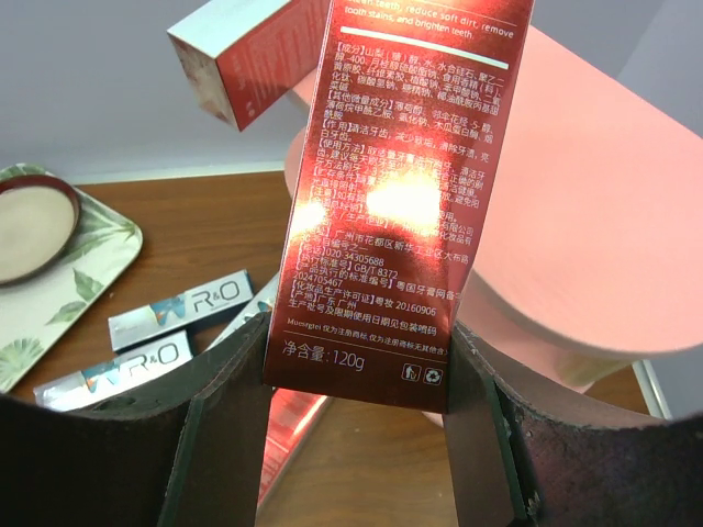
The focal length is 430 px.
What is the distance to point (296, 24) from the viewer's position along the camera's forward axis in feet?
0.867

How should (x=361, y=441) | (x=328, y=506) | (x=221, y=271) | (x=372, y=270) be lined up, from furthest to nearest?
1. (x=221, y=271)
2. (x=361, y=441)
3. (x=328, y=506)
4. (x=372, y=270)

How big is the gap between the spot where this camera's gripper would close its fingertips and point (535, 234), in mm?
140

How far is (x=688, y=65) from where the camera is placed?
0.526 meters

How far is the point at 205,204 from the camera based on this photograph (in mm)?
690

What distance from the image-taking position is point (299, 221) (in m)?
0.123

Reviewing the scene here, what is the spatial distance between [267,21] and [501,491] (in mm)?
261

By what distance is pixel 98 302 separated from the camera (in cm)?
61.1

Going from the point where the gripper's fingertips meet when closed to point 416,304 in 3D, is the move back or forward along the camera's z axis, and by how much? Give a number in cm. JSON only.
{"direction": "back", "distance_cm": 2.6}

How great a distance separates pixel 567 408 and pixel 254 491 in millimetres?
83

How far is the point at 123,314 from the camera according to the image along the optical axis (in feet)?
1.843

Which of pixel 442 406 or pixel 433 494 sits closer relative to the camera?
pixel 442 406

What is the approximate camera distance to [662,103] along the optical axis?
0.569m

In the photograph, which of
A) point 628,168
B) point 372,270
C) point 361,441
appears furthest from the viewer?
point 361,441

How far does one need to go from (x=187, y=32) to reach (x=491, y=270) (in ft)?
0.691

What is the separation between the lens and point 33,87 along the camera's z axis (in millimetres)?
593

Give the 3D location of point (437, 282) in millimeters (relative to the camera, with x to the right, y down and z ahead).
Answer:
(22, 4, 123)

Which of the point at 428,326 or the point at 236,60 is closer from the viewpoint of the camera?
the point at 428,326

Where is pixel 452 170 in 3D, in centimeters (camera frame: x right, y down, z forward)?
(2.6, -2.8, 12.2)

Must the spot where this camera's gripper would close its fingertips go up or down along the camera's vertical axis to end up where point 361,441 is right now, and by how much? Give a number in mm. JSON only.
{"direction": "down", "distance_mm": 192}

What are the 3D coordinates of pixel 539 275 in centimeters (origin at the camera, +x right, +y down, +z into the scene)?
(9.5, 0.3, 22.9)

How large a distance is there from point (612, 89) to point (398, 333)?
27.6 cm

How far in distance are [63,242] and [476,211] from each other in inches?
27.59

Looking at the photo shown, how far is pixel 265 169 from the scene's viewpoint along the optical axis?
2.375 feet

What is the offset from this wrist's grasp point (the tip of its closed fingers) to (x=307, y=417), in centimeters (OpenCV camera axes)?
(-6.1, 15.4, 35.3)

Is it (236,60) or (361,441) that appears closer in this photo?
(236,60)

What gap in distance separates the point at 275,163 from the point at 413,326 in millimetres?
656
